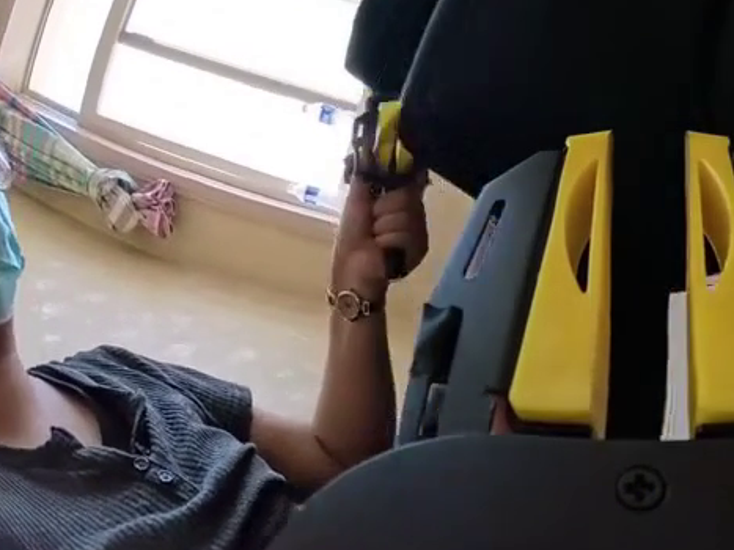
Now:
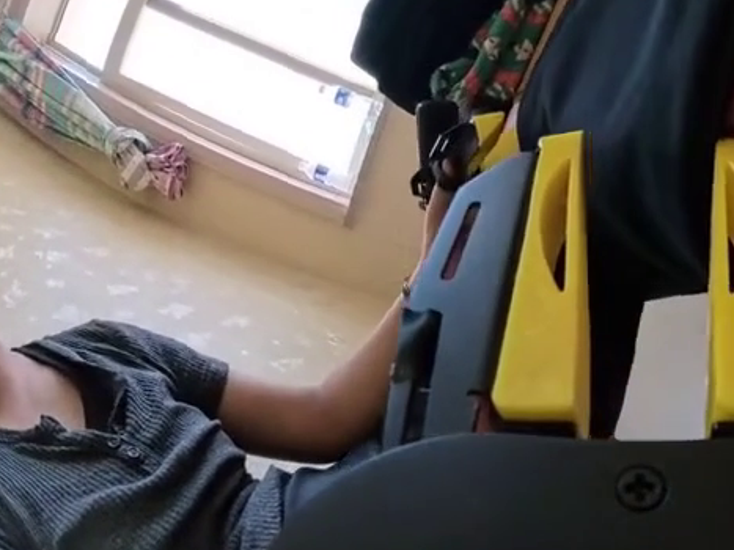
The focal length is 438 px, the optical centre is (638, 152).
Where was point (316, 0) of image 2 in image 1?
[291, 19]
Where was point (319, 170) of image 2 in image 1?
[310, 192]
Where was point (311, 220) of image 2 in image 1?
[307, 244]
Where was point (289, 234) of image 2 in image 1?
[287, 262]
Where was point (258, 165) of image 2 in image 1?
[247, 194]
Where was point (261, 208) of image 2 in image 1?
[255, 237]
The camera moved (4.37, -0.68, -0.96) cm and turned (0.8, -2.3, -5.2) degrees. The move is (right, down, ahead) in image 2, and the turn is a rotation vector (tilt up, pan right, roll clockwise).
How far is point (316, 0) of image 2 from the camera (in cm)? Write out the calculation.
Same point in image 1: (291, 19)
Lens distortion: too large to triangulate
Depth by eye ≈ 137.5 cm
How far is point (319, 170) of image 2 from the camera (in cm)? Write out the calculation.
Same point in image 1: (310, 192)
Lens distortion: too large to triangulate
Depth by eye ≈ 136.7 cm
